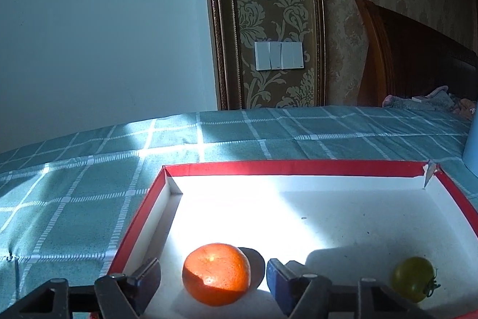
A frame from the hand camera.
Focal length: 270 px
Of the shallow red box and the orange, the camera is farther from the shallow red box.
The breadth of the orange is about 1.7 inches.
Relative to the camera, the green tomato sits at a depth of 5.4 inches.
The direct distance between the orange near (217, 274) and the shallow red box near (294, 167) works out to 6.2 inches.
